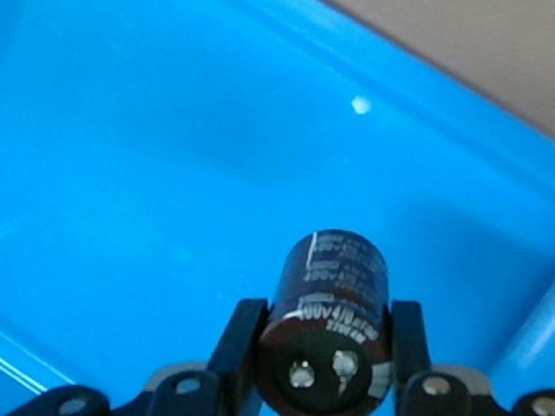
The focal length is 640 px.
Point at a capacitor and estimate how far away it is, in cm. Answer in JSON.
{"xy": [323, 351], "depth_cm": 13.4}
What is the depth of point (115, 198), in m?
0.283
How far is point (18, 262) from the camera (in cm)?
29.8
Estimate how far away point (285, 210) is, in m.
0.270
